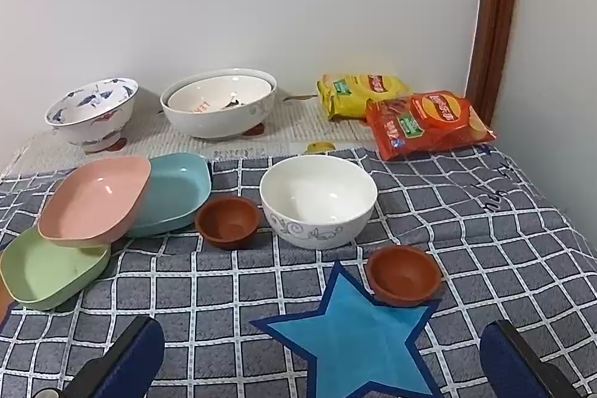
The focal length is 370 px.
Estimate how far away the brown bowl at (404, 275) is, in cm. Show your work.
Actual size ≈ 7.2 cm
Edge pixels: (367, 275), (441, 275)
Apparent size = 441 - 367 = 74 px
Distance = focal length × actual size / apparent size = 370 × 7.2 / 74 = 36.0 cm
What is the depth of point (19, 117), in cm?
59.6
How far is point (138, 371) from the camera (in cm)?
8.5
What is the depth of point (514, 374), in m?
0.08
